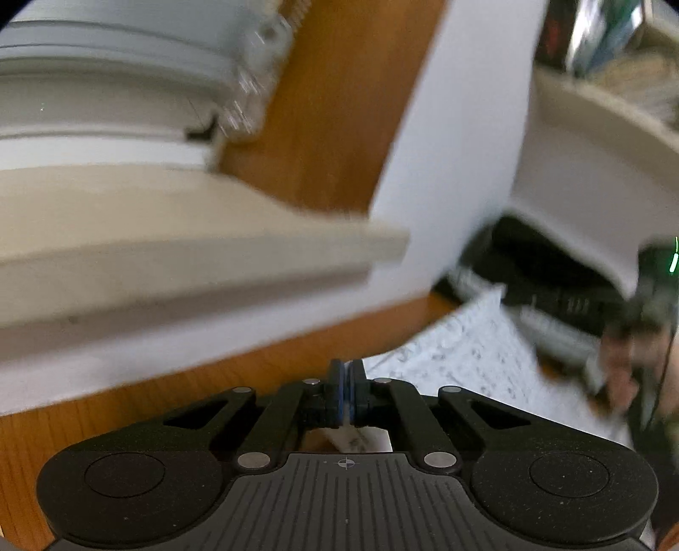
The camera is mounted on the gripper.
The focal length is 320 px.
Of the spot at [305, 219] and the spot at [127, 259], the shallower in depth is the spot at [127, 259].
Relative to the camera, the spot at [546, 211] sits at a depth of 66.4 centimeters.
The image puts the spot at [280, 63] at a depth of 17.3 centimeters.
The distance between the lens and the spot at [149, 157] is 19.0 centimeters.
